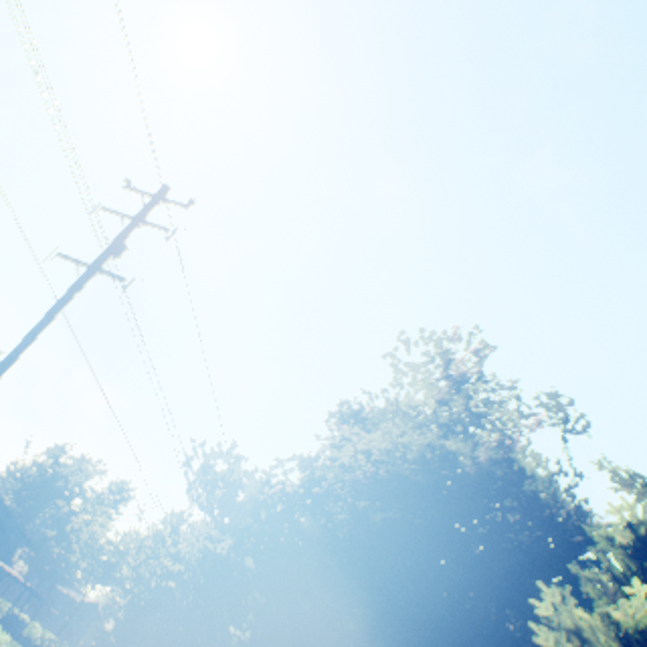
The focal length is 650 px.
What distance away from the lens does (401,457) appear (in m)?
25.4

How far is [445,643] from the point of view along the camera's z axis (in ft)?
89.8

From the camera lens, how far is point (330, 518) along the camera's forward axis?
26850mm

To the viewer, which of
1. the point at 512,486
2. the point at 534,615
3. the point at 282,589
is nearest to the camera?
the point at 282,589

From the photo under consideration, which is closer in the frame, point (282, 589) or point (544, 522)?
point (282, 589)

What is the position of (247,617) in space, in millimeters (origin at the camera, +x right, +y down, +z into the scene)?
(-3552, 13655, 28543)

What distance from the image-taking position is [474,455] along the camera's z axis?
29.2 metres

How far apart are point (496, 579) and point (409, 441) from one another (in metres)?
6.58

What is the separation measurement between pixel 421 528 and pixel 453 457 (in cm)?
439

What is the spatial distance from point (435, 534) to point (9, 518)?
44588 millimetres

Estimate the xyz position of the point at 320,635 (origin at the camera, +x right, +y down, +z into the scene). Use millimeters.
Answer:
(-192, 11322, 22686)

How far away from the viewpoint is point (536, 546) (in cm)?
3030

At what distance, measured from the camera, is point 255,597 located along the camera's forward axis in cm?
3250

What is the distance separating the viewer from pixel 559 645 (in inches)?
436

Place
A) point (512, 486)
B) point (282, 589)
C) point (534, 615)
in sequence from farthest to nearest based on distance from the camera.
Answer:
point (534, 615) → point (512, 486) → point (282, 589)

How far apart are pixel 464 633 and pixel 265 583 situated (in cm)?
1133

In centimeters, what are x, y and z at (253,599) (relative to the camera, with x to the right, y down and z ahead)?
(-356, 1390, 3109)

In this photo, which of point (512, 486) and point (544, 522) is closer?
point (512, 486)

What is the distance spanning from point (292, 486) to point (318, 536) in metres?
2.55

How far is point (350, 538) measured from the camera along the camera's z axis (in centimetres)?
2620

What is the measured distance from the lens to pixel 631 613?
452 inches

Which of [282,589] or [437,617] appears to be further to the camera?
[437,617]

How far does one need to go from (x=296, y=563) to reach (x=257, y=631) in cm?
389
